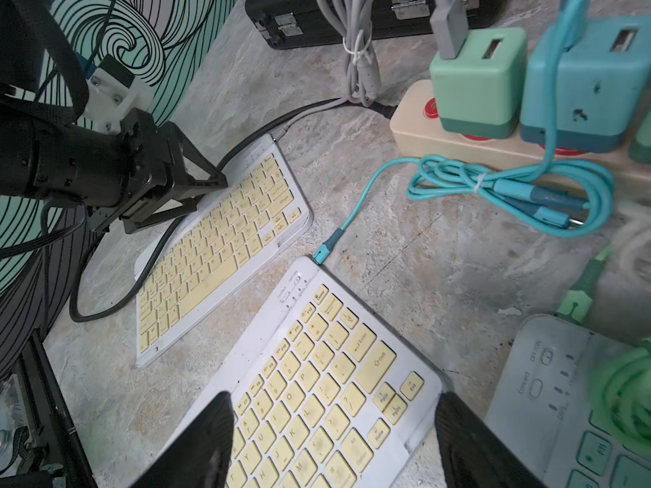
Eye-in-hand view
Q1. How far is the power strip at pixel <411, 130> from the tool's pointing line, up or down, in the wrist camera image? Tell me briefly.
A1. Jog 67 millimetres up.

